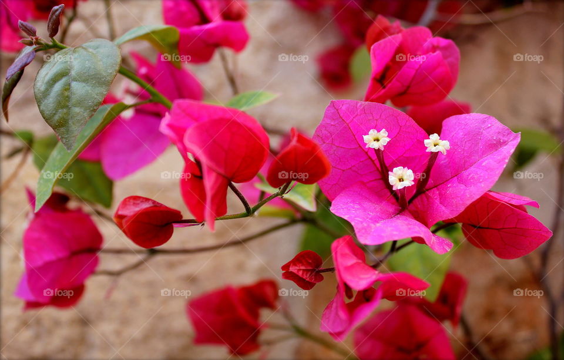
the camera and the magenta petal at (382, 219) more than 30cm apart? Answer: no
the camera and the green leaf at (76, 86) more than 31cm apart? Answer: no
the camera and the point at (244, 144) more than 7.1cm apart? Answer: yes
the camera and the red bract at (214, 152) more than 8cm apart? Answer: yes
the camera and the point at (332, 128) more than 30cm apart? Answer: no
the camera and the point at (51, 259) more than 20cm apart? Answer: yes
